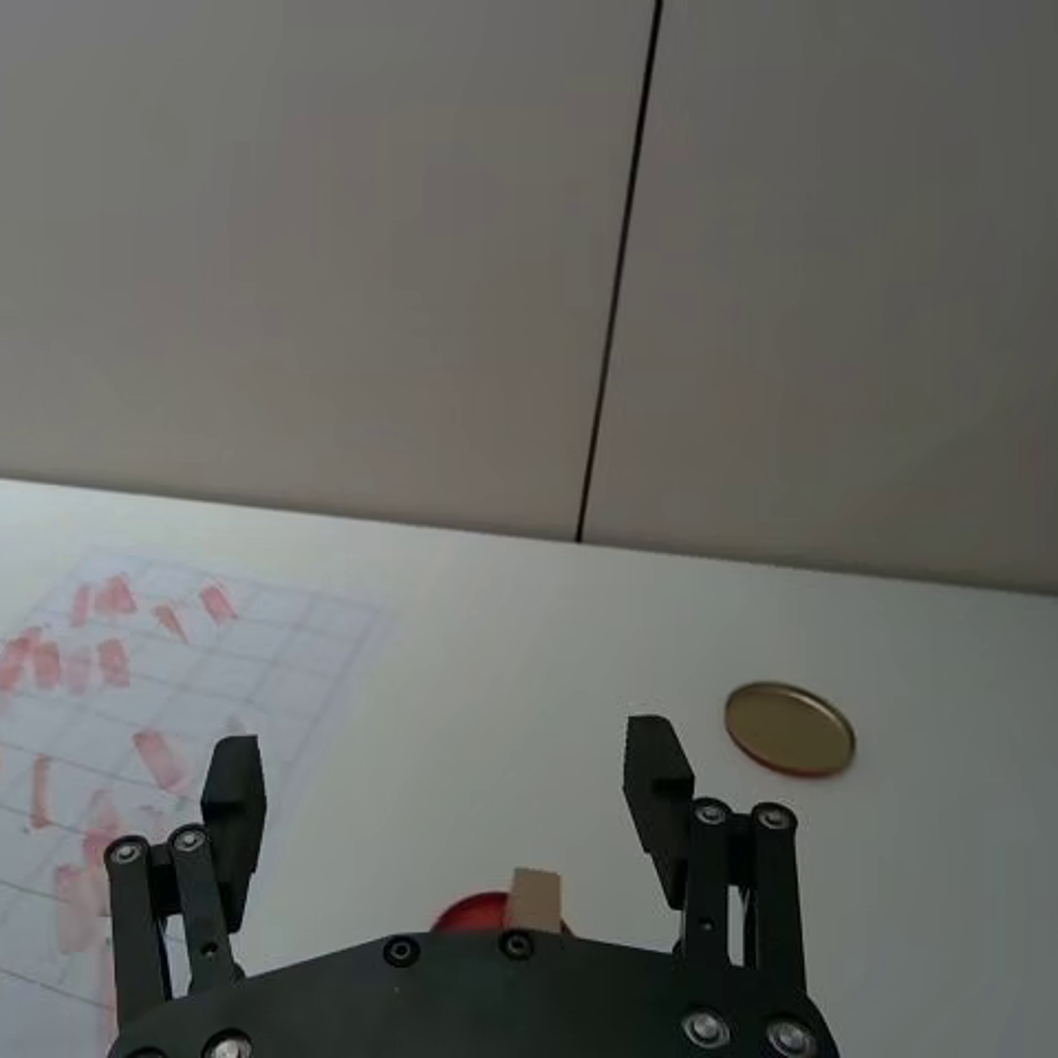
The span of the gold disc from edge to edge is 69 millimeters.
